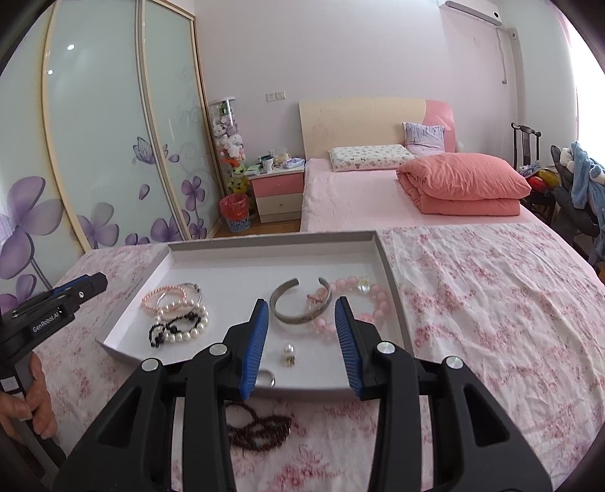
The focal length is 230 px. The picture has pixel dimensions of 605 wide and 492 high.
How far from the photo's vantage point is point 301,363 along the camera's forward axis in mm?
188

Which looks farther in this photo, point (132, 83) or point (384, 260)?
point (132, 83)

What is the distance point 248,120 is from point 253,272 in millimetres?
2064

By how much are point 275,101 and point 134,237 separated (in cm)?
162.7

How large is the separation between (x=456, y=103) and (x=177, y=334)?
8.777ft

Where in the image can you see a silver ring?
[267,379]

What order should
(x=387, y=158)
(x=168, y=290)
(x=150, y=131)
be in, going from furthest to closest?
(x=387, y=158)
(x=150, y=131)
(x=168, y=290)

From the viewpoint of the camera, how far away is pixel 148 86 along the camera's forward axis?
0.993 m

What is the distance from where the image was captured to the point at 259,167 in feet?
6.468

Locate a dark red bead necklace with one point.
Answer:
(259, 428)

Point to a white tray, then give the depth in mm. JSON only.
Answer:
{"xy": [242, 265], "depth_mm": 320}

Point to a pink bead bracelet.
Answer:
[373, 303]

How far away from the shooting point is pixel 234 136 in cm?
184.6

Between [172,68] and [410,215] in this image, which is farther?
[172,68]

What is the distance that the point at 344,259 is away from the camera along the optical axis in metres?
0.303

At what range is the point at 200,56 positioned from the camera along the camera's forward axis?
5.041ft

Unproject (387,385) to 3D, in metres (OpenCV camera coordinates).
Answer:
(0.027, 0.045, 0.062)

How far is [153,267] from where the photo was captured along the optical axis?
302mm

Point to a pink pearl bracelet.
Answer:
[155,301]

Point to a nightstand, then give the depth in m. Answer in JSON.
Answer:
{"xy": [280, 193], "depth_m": 1.926}

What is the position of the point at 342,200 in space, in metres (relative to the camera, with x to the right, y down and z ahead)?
(0.215, -0.245, 1.230)

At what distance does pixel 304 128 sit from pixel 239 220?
984mm

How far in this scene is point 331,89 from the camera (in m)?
1.735
